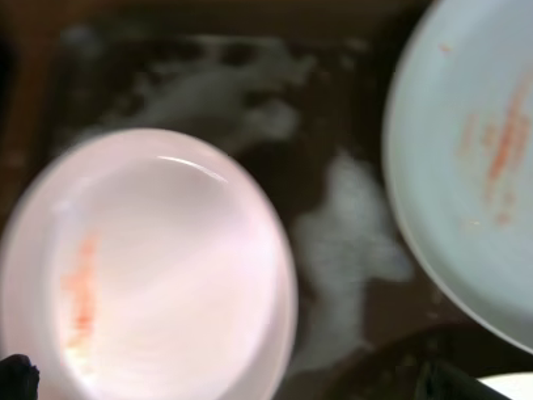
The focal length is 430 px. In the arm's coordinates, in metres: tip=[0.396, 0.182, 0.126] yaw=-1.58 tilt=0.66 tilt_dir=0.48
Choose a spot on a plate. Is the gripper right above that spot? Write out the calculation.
Plate: at (517, 125)
Spot straight below the gripper: (311, 326)
Gap right in the image: about 0.093 m
Gap up in the image: about 0.091 m
Image right, in the arm's axes = (cos(yaw), sin(yaw)) = (cos(-1.58), sin(-1.58)) = (-0.009, -1.000)
Image up, in the arm's axes = (-sin(yaw), cos(yaw)) = (1.000, -0.009)
Move = gap right * image right + gap up * image up = 0.093 * (-0.009, -1.000) + 0.091 * (1.000, -0.009) = (0.090, -0.094) m
Goal = tip + move = (0.396, 0.182) + (0.090, -0.094) = (0.486, 0.088) m
Distance to move = sqrt(0.090^2 + (-0.094)^2) = 0.130 m
Lined up (within 0.02 m)? 0.130 >= 0.02, so no
